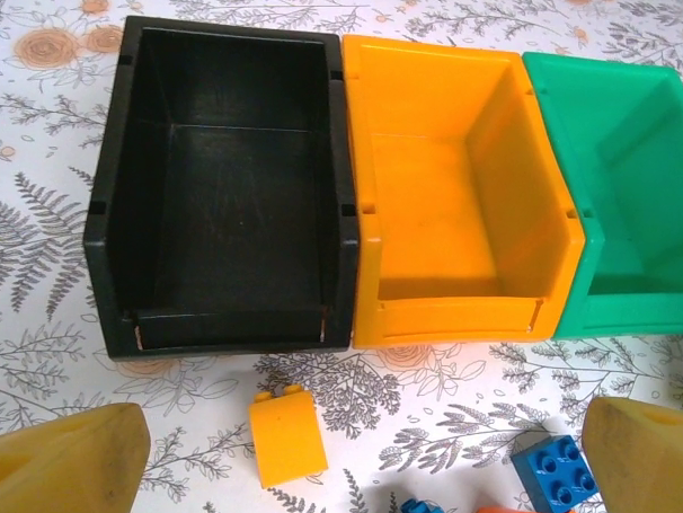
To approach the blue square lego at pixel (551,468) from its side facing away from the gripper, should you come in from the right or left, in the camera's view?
Right.
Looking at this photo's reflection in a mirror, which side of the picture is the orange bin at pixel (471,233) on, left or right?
Left.
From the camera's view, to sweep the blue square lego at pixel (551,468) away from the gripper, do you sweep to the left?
No.
